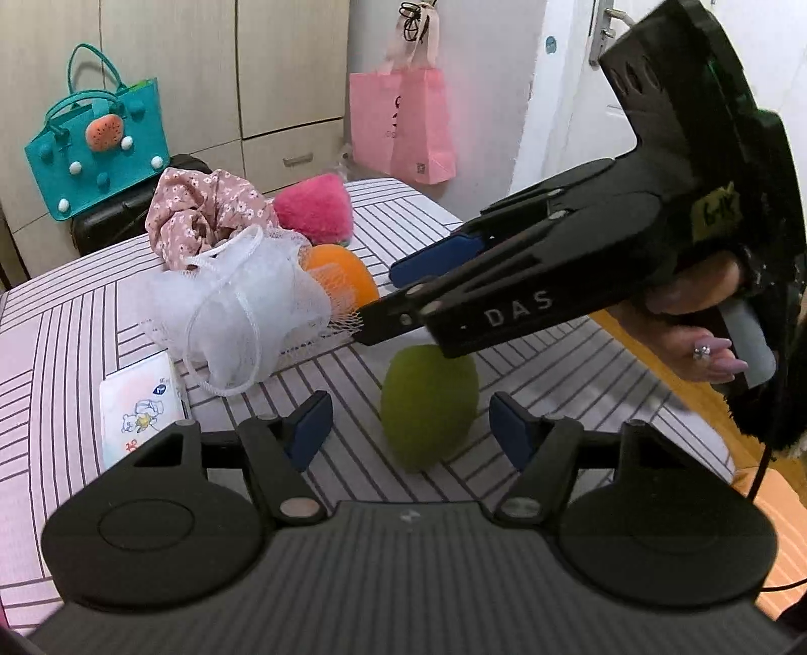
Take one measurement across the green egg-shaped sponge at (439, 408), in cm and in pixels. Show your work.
Actual size ≈ 3.9 cm
Opposite edges: (380, 405), (477, 411)
Apparent size = sqrt((477 - 380)^2 + (411 - 405)^2) = 97 px
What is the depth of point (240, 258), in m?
0.152
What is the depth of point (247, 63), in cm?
75.9
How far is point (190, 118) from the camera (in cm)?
74.8
